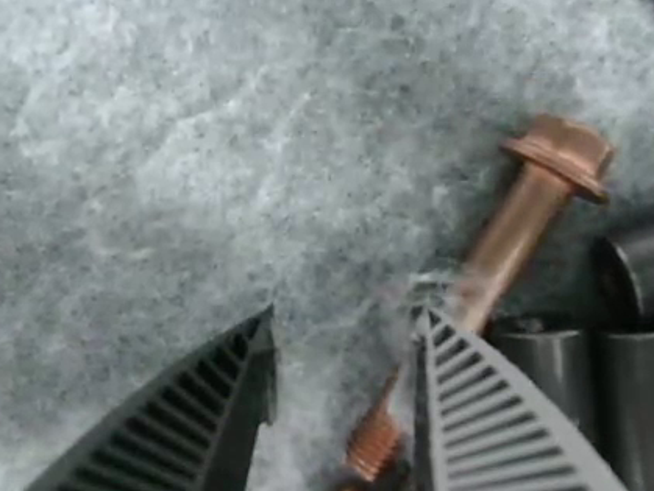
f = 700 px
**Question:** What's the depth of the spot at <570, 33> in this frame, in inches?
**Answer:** 5.3 inches.

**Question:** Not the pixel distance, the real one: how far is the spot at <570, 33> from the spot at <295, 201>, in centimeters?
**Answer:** 6.0 centimeters.

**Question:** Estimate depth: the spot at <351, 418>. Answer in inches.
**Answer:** 5.4 inches.

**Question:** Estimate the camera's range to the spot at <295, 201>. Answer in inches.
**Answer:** 5.3 inches.

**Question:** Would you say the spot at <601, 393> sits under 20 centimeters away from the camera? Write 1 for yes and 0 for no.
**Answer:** 1

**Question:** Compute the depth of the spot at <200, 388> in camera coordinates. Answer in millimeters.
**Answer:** 109 millimeters.

